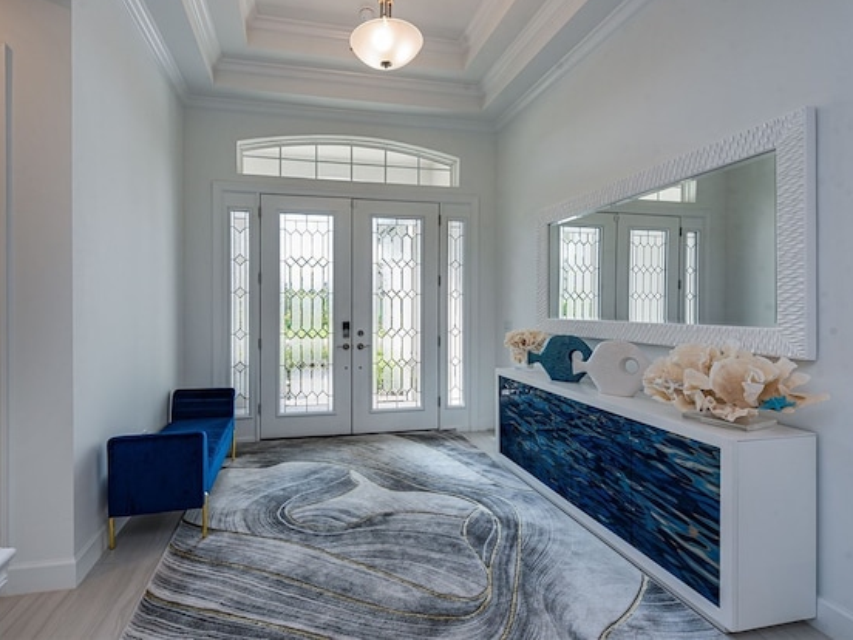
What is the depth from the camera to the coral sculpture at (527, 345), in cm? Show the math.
Opposite edges: (504, 337), (548, 337)
True size across the view ≈ 33.4 cm
Apparent size = 548 - 504 = 44 px
Focal length ≈ 430 px
Depth = focal length * true size / apparent size = 430 * 33.4 / 44 = 326.4 cm
